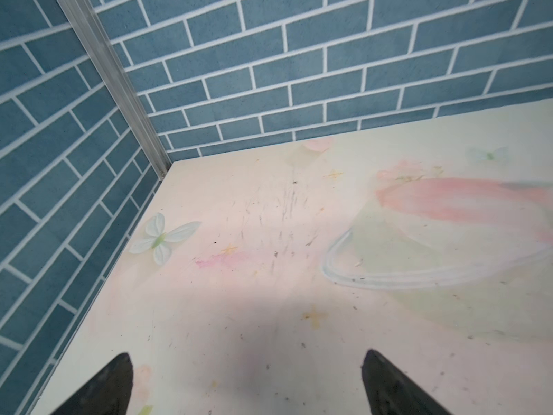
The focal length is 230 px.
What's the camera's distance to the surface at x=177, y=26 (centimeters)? 39.5 cm
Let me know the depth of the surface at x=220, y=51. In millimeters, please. 417 mm
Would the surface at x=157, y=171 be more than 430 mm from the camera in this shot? yes
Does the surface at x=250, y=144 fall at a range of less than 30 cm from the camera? no
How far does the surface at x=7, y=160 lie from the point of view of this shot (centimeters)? 24.9 cm
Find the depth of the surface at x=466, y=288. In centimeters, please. 23.8 cm
